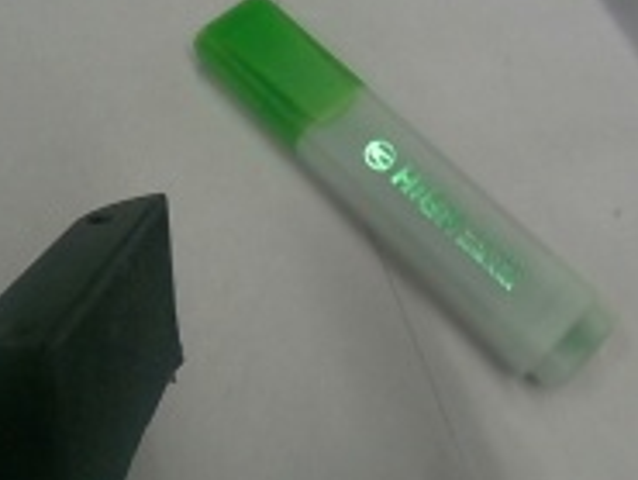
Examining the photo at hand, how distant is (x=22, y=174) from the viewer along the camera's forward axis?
18.7cm

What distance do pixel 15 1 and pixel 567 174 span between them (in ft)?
0.505

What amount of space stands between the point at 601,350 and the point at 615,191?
0.041 metres

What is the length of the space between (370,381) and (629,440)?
59mm

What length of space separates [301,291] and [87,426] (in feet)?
0.342

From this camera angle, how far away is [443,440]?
16.5 centimetres

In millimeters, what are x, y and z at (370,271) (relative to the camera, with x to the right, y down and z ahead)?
(13, 7, 178)

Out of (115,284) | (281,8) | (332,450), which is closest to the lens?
(115,284)

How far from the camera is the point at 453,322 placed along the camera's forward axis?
174 millimetres

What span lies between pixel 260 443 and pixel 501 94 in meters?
0.107

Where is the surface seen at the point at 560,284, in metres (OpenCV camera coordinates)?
(0.053, 0.010, 0.161)

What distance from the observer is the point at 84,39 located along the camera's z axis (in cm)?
20.0

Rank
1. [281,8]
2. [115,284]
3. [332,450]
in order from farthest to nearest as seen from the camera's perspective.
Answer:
1. [281,8]
2. [332,450]
3. [115,284]

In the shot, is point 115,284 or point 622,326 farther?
point 622,326

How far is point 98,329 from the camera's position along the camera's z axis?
0.076 meters

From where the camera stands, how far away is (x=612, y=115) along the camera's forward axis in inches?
7.60

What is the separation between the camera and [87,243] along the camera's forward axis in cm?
8.6

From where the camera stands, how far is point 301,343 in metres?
0.173

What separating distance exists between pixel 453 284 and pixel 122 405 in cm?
9.8

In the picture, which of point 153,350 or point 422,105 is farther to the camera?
point 422,105

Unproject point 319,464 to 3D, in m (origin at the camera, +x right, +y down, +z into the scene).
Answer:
(0.000, 0.048, 0.164)

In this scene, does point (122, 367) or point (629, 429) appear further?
point (629, 429)

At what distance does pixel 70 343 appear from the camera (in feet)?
0.232
